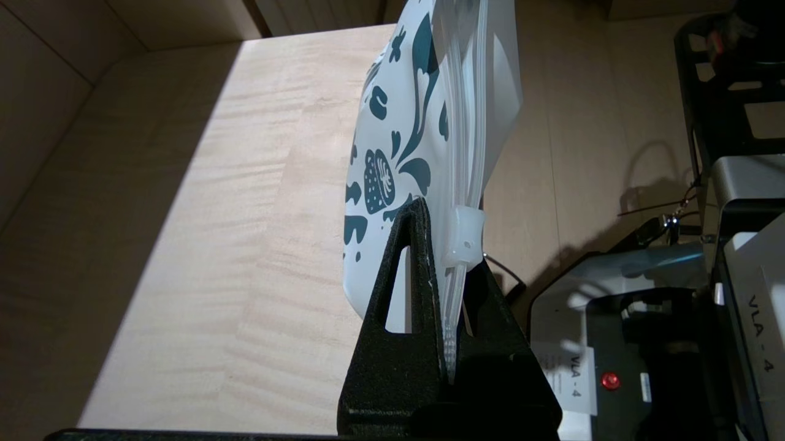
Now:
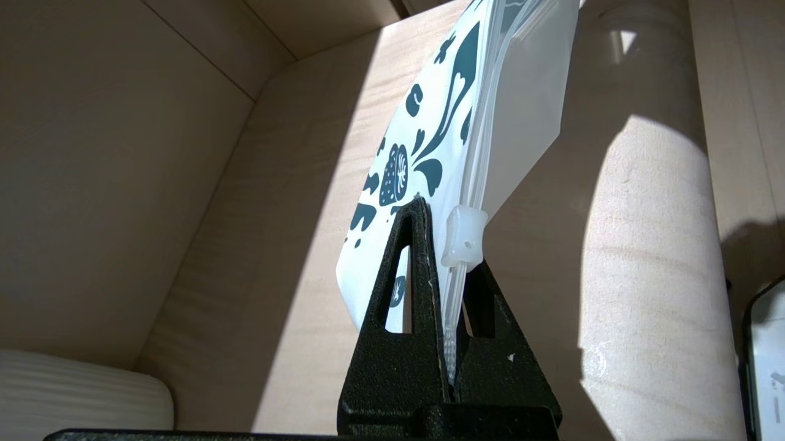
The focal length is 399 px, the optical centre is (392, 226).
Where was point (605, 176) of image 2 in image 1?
hidden
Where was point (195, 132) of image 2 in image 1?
[11, 112]
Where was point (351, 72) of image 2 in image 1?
[208, 79]
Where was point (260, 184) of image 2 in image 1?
[97, 180]
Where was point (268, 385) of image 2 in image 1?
[97, 387]
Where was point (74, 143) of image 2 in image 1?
out of view
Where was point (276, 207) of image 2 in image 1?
[116, 206]
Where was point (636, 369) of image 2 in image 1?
hidden
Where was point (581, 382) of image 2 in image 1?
hidden
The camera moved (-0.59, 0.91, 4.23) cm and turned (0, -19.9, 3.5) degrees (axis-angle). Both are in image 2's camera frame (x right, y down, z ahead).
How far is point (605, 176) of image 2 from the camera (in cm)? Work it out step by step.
Same point in image 1: hidden, so can't triangulate
Depth ~ 18.2 cm
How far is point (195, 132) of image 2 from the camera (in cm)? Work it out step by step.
Same point in image 1: (11, 112)
Lens distortion: small
Corrected for the turn = (11, 112) rotated by (0, 19.9, -3.5) degrees = (212, 151)
Parallax in y = 151 - 132 = 19 px
Pixels from centre = 151 - 226 = -75 px
Depth = (focal length * move down - pixels from centre * move ahead) / parallax = (399 * 0.91 - (-75) * 4.23) / 19 = (363.09 - (-317.25)) / 19 = 680.34 / 19 = 35.8 cm
